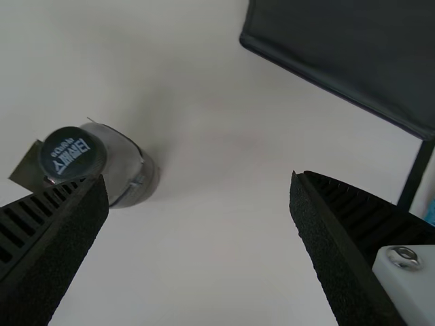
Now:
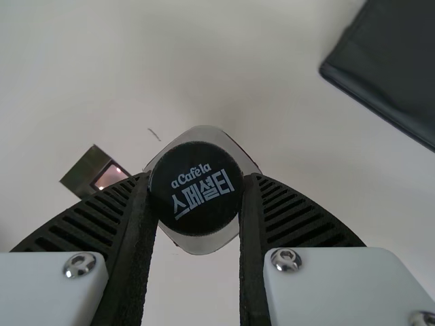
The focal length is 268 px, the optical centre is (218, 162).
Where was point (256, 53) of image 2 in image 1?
[180, 32]
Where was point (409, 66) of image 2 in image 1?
[305, 25]
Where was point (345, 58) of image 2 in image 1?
[257, 25]
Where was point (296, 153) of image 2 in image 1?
[226, 121]
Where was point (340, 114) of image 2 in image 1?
[264, 79]
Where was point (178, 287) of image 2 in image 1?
[133, 256]
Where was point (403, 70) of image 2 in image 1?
[303, 30]
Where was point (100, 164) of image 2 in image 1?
hidden
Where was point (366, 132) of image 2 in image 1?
[288, 92]
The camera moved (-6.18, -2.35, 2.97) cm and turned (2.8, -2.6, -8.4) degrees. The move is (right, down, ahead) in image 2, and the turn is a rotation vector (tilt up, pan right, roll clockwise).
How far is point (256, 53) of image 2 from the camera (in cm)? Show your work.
Match in image 1: (180, 32)
Lens distortion: small
Corrected for the turn = (180, 32) rotated by (-2.8, 2.6, 8.4) degrees = (211, 45)
Shift in x = 211 - 256 = -45 px
Pixels from centre = 211 - 218 = -7 px
Depth = (focal length · move right - pixels from centre · move ahead) / shift = (268 · (-6.18) - (-7) · 2.97) / (-45) = (-1656.24 - (-20.79)) / (-45) = -1635.45 / (-45) = 36.3 cm
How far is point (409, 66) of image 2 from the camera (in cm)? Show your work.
Match in image 1: (305, 25)
Lens distortion: small
Corrected for the turn = (305, 25) rotated by (-2.8, 2.6, 8.4) degrees = (335, 54)
Shift in x = 335 - 409 = -74 px
Pixels from centre = 335 - 218 = 117 px
Depth = (focal length · move right - pixels from centre · move ahead) / shift = (268 · (-6.18) - 117 · 2.97) / (-74) = (-1656.24 - 347.49) / (-74) = -2003.73 / (-74) = 27.1 cm
